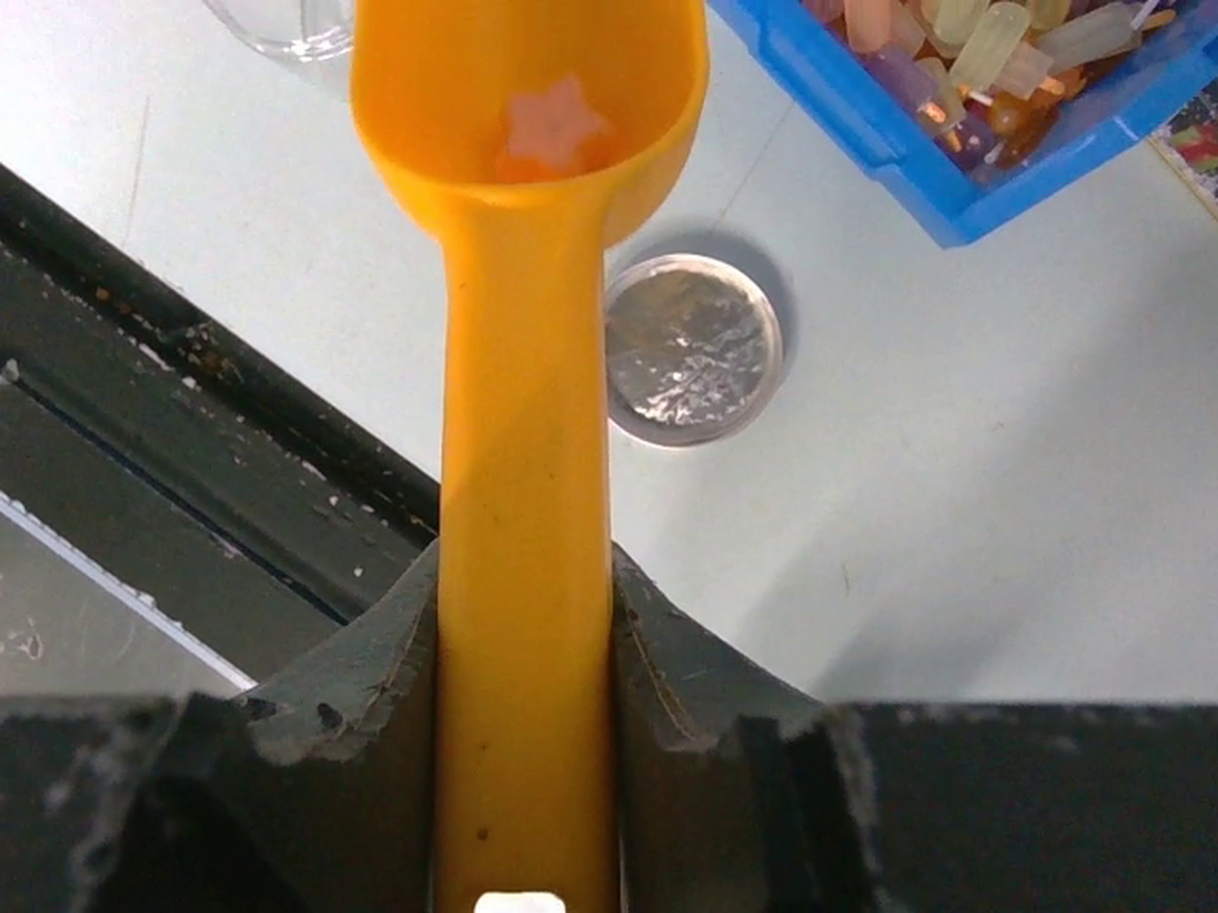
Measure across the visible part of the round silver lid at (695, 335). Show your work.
Physical size ≈ 8.6 cm
Edges: (695, 253), (695, 446)
Apparent size = 446 - 253 = 193 px
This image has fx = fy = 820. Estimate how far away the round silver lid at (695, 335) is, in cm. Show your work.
Distance = focal length · physical size / apparent size = 820 · 8.6 / 193 = 36.5 cm
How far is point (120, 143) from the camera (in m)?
0.403
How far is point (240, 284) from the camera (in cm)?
40.5
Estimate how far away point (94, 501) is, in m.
0.436
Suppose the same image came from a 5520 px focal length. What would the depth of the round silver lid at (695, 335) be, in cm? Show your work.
Distance = focal length · physical size / apparent size = 5520 · 8.6 / 193 = 246.0 cm
